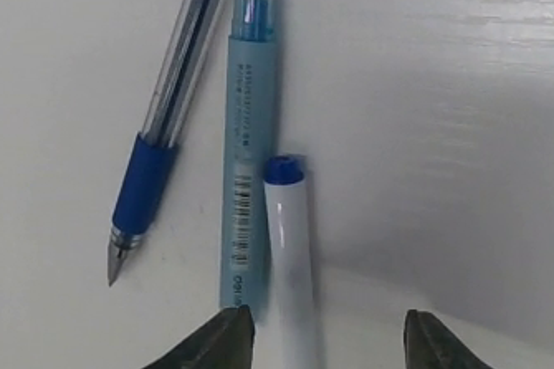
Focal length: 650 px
<question>Is the light blue pen at x=245, y=124 leftwards compared to the claw? Answer yes or no.</question>
<answer>yes</answer>
<question>The blue grip at x=144, y=186, left of the hand or right of it?</question>
<answer>left</answer>
